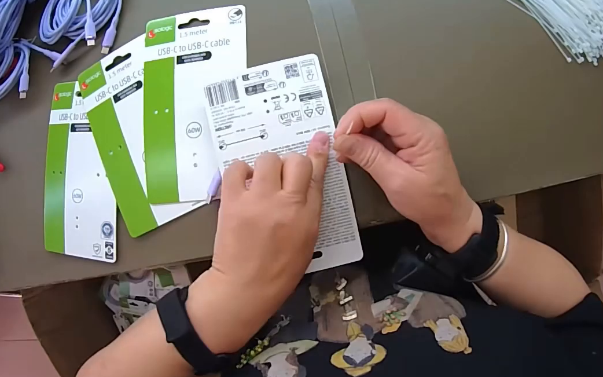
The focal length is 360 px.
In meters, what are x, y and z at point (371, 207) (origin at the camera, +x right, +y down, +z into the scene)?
(0.062, 0.017, 0.309)

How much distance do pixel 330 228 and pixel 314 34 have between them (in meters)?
0.17

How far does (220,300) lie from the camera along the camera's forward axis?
8.85 inches

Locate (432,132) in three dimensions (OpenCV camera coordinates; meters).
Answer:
(0.089, -0.039, 0.229)

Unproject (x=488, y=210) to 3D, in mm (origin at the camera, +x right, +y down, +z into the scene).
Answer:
(149, 16, 256)

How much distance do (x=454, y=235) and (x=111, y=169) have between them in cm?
30.8

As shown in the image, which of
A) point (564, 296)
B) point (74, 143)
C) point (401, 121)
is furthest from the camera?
point (74, 143)

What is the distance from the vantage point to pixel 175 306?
0.23 metres

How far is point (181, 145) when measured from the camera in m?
0.30

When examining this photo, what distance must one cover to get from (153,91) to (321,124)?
6.31 inches

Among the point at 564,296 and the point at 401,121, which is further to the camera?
the point at 564,296

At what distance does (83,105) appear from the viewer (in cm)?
30.3

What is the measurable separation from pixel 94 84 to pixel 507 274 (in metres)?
0.42

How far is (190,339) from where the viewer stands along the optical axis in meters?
0.22

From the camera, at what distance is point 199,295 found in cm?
22.9

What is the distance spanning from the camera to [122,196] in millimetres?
305

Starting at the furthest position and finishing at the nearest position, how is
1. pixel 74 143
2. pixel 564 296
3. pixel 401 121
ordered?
1. pixel 74 143
2. pixel 564 296
3. pixel 401 121

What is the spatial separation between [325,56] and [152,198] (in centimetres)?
20.0

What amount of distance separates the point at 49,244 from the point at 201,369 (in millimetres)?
227

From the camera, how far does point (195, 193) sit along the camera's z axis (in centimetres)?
30.4

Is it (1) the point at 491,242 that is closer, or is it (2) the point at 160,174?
(1) the point at 491,242

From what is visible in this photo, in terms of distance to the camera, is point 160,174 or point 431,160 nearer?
point 431,160

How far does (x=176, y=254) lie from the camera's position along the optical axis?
31.0 centimetres
